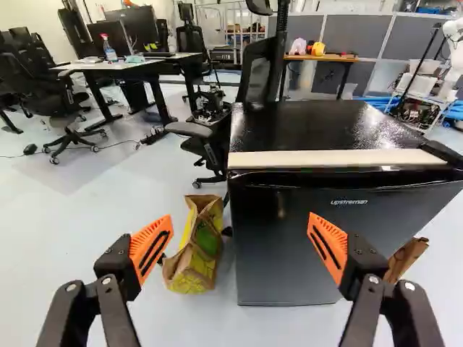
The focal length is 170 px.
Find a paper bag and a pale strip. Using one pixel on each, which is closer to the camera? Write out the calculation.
Paper bag: pixel (194, 254), depth ≈ 79.4 cm
Pale strip: pixel (333, 158), depth ≈ 33.1 cm
Depths: 33.1 < 79.4
Closer: pale strip
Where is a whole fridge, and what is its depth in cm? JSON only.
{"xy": [296, 123], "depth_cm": 45.7}
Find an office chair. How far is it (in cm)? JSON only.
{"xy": [258, 72], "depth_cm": 73.0}
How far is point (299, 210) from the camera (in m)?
0.348
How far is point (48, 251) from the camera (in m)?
1.023
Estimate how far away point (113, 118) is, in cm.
263.5
